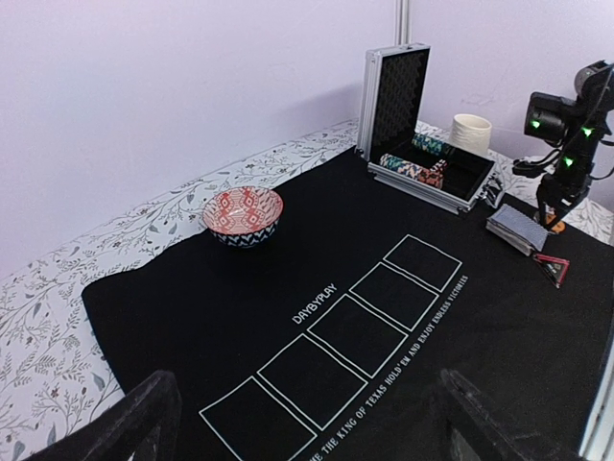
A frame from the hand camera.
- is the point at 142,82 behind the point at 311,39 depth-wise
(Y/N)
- N
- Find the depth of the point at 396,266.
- 43.6 cm
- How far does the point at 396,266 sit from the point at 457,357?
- 15.4 cm
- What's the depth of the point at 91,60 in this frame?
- 39.9 cm
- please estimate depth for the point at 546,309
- 35.2 cm
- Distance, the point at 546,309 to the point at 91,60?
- 76.8 cm
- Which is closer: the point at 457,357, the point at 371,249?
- the point at 457,357
